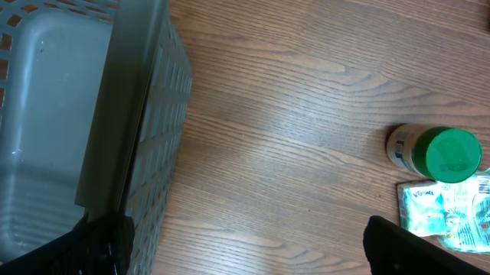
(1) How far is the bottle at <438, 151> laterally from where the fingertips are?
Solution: 22.3 cm to the right
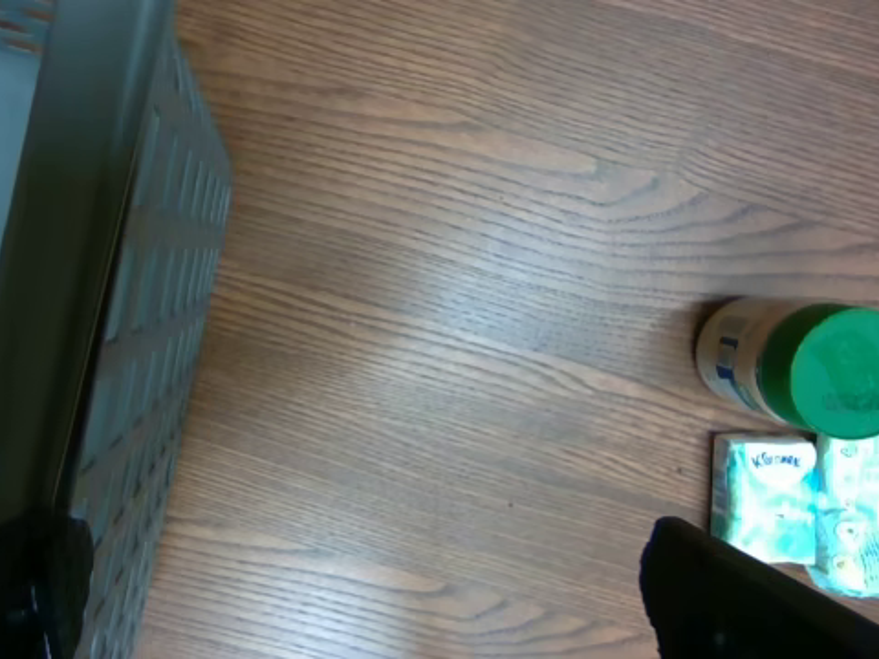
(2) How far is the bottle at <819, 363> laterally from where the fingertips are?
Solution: 22.3 cm to the right
